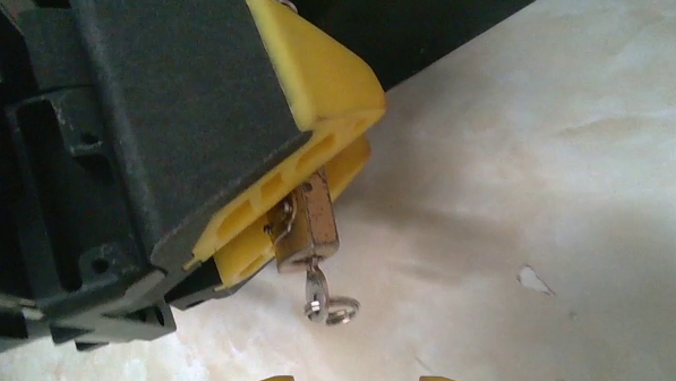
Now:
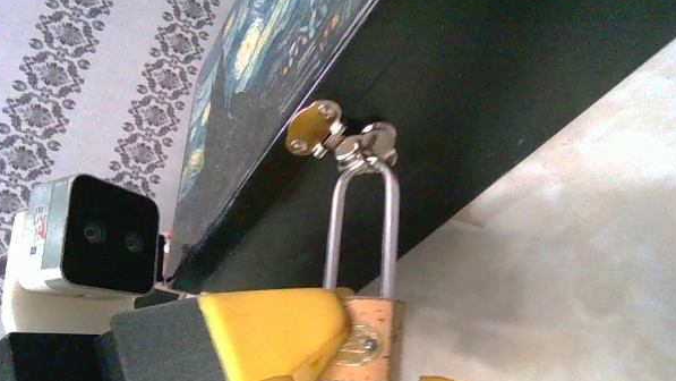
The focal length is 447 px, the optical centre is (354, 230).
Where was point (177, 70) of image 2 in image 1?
out of view
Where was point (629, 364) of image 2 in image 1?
[499, 165]
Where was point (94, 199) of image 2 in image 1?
out of view
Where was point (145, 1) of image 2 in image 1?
out of view
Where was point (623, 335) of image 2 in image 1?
[497, 142]
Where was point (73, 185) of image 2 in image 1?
out of view
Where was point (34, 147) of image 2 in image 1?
out of view
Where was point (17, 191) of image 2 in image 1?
out of view
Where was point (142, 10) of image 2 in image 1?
out of view
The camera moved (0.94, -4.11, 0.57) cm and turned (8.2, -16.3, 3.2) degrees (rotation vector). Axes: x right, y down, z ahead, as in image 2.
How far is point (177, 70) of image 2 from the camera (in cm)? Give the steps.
Match in image 1: out of view, so can't triangulate
Depth ~ 67.6 cm
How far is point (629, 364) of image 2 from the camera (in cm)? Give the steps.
Match in image 1: (499, 165)
Lens distortion: small
Without the rotation = (499, 165) rotated by (-8.2, 16.3, -3.2) degrees = (653, 212)
Disparity in y = 212 - 364 = -152 px
Pixels from centre = 212 - 230 = -18 px
Depth = (focal length * move down - pixels from centre * move ahead) / disparity = (447 * (-4.11) - (-18) * 0.57) / (-152) = (-1837.17 - (-10.26)) / (-152) = -1826.91 / (-152) = 12.0 cm
